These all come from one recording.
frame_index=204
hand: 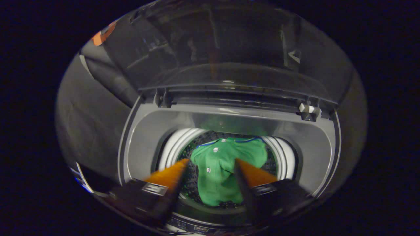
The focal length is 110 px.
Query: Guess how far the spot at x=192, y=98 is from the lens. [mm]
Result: approx. 183 mm
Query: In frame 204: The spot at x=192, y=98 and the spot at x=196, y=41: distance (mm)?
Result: approx. 115 mm
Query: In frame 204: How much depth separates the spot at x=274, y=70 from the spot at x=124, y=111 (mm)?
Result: approx. 570 mm
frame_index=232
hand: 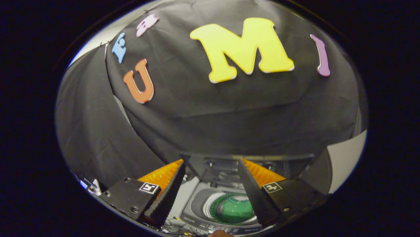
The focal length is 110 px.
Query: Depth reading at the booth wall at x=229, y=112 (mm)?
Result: approx. 512 mm
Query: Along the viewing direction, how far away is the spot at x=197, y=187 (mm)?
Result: approx. 373 mm
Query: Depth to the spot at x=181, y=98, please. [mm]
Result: approx. 536 mm
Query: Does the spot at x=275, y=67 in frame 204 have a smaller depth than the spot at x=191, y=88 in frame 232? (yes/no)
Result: yes
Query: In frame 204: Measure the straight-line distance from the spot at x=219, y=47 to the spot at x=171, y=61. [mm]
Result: approx. 69 mm
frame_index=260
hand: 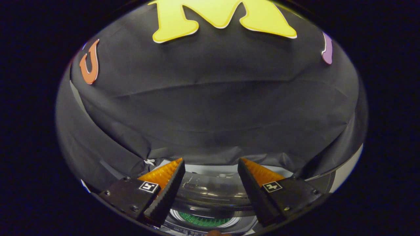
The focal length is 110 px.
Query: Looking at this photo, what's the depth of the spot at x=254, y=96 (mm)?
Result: approx. 337 mm
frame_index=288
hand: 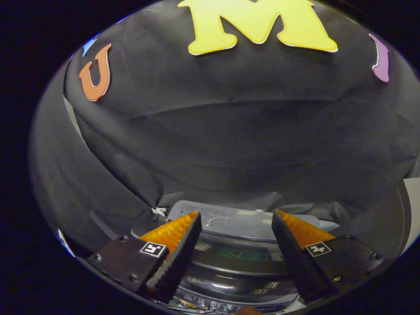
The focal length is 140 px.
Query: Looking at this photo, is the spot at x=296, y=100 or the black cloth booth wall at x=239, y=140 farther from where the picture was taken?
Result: the black cloth booth wall at x=239, y=140
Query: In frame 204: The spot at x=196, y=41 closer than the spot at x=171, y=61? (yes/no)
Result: yes
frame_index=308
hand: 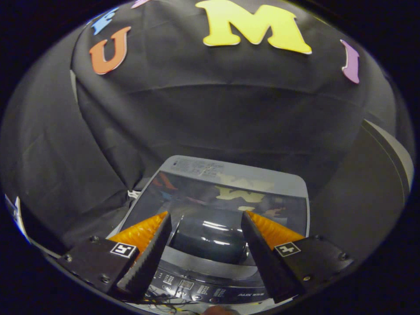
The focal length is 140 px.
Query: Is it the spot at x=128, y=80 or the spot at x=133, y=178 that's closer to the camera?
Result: the spot at x=128, y=80
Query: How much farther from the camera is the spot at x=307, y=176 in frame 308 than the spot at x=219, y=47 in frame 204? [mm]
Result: 335 mm
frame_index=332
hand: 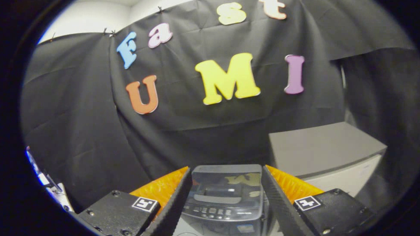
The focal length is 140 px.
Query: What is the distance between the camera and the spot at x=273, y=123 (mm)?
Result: approx. 406 mm
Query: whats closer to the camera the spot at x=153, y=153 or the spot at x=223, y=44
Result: the spot at x=223, y=44
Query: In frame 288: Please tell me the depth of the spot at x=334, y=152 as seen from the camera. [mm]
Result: approx. 352 mm
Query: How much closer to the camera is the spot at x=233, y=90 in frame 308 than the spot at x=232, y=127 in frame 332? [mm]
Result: 135 mm
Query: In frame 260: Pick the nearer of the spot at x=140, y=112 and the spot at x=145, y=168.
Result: the spot at x=140, y=112
